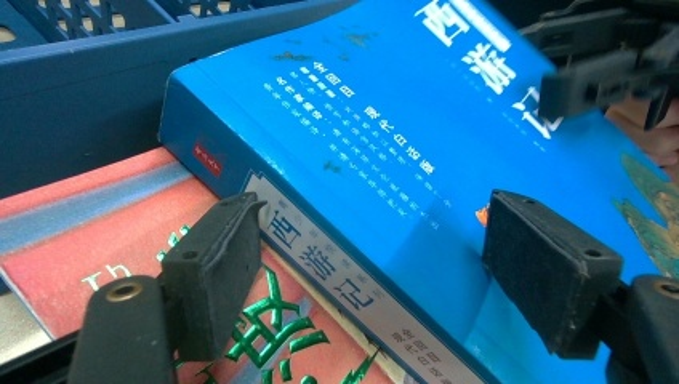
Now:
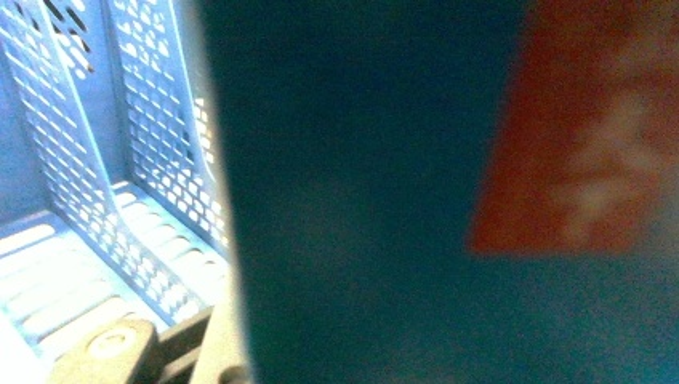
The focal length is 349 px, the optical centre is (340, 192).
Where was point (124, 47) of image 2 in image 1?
out of view
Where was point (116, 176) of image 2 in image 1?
out of view
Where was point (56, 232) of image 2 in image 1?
out of view
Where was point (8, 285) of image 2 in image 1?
out of view
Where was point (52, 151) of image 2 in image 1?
out of view
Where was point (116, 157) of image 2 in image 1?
out of view
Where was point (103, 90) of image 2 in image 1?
out of view
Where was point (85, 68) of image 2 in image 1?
out of view
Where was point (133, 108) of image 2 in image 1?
out of view
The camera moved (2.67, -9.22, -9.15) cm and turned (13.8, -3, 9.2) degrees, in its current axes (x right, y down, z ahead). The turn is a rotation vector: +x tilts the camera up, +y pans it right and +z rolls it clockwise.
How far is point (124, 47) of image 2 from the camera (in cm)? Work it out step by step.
Same point in image 1: out of view, so can't triangulate
Estimated depth ≈ 31.6 cm
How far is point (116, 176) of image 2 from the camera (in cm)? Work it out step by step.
Same point in image 1: out of view, so can't triangulate
Estimated depth ≈ 40.2 cm
